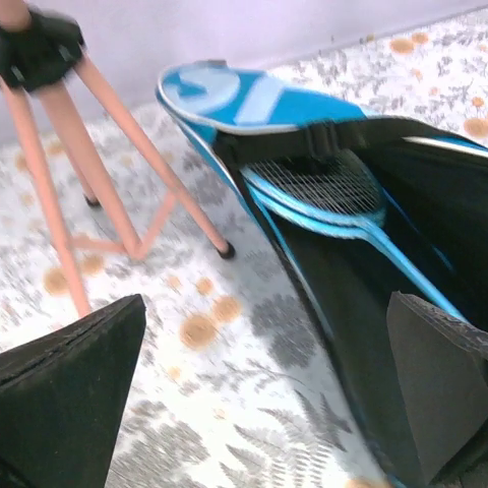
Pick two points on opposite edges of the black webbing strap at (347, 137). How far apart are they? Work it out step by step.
Real size ≈ 15.0 cm
Endpoints: (214, 150), (439, 129)
Size in the image = √((439 - 214)² + (150 - 129)²) = 226 px
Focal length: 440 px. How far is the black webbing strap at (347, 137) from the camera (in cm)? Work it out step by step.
Distance from the camera = focal length · real size / size in the image = 440 · 15.0 / 226 = 29.2 cm
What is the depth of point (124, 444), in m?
0.437
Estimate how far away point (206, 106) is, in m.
0.317
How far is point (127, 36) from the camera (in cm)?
58.4
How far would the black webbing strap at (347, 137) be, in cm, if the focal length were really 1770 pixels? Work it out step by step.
Distance from the camera = focal length · real size / size in the image = 1770 · 15.0 / 226 = 117.5 cm
